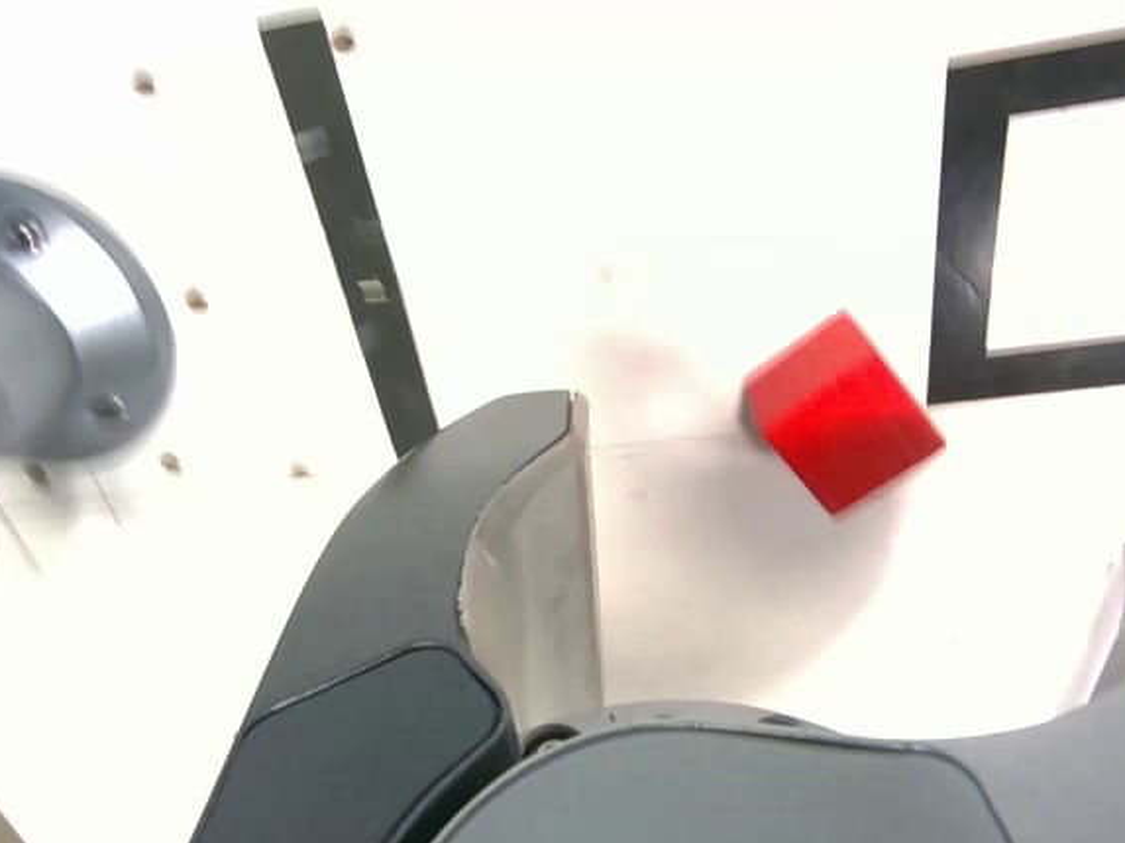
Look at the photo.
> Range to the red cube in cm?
22.4 centimetres or so.
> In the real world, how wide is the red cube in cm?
The red cube: about 4.0 centimetres.
